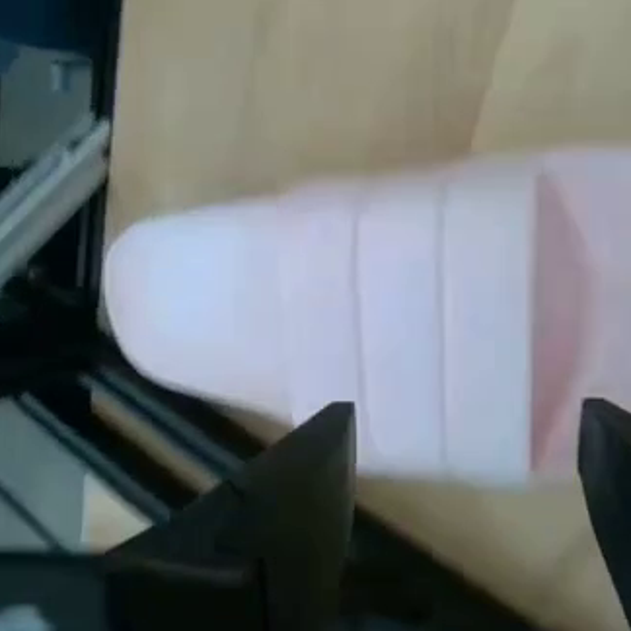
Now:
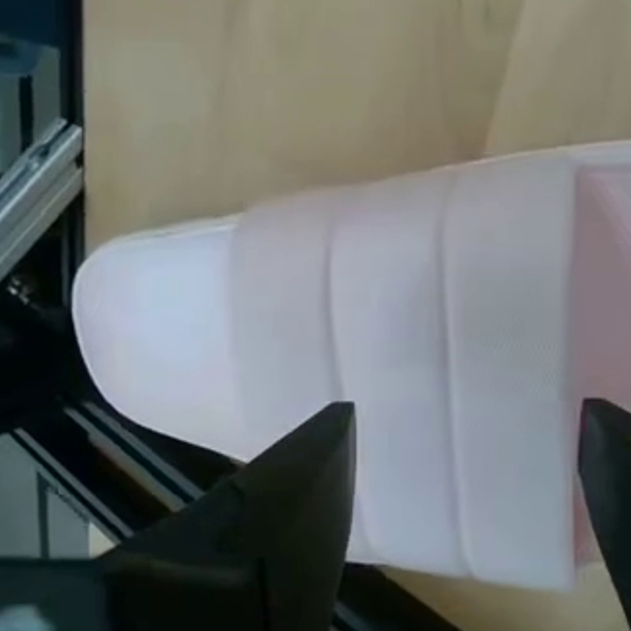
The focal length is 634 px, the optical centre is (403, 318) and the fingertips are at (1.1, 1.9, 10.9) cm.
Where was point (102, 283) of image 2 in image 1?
[136, 257]
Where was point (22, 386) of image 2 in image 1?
[36, 354]
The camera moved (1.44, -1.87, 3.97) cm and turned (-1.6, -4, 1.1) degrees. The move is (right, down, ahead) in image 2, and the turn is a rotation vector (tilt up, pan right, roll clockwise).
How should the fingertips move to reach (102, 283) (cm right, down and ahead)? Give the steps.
Match in image 1: (136, 257)
Lens distortion: small
Corrected for the turn = (136, 257) rotated by (1.6, 4, -1.1) degrees = (185, 246)
Parallax in x = 185 − 102 = 83 px
Pixels from centre = 185 − 403 = -218 px
Depth = (focal length × move right − pixels from centre × move ahead) ÷ parallax = (634 × 1.44 − (-218) × 3.97) ÷ 83 = (912.96 − (-865.46)) ÷ 83 = 1778.42 ÷ 83 = 21.4 cm
Right of the camera = (x − centre x) × depth ÷ focal length = (102 − 403) × 21.4 ÷ 634 = -10.2 cm
Down from the camera = (y − centre y) × depth ÷ focal length = (283 − 318) × 21.4 ÷ 634 = -1.2 cm
Offset = (right, down, depth) − fingertips = (-10.2, -1.2, 21.4) − (1.1, 1.9, 10.9) = (-11.3, -3.1, 10.5) cm
Between the fingers? no
